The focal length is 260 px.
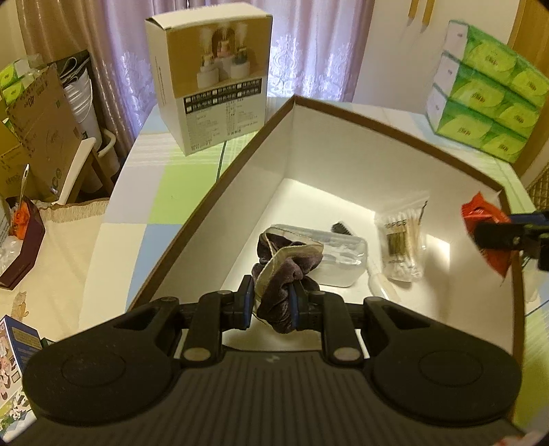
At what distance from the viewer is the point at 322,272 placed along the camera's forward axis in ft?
0.732

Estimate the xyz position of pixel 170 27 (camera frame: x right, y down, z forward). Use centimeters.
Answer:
(-10.5, -19.6, 19.2)

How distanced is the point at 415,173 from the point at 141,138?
0.391 meters

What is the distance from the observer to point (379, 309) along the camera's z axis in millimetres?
82

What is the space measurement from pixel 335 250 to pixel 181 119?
238 millimetres

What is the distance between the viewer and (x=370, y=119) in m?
0.217

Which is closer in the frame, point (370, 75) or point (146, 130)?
point (146, 130)

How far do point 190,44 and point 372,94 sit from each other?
3.797 feet

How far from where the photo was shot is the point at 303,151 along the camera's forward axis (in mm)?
280

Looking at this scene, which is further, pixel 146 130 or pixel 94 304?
pixel 146 130

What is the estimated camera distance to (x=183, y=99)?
268 mm

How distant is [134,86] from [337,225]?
1341 millimetres

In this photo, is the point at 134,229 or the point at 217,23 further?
the point at 134,229

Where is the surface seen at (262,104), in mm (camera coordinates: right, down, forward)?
(-16, -167, 345)

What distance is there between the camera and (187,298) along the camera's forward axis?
0.163 meters

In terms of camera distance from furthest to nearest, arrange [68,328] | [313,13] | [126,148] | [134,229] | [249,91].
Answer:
[126,148] > [313,13] > [68,328] > [249,91] > [134,229]

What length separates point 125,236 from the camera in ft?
0.853

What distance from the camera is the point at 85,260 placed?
20.49 inches

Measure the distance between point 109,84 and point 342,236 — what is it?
138.0 cm

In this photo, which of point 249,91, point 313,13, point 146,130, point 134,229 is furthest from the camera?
point 313,13

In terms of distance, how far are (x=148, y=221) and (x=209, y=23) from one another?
23.5 centimetres

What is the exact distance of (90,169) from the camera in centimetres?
96.0

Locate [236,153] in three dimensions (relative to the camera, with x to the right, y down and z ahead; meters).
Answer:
(-0.050, -0.092, 0.345)
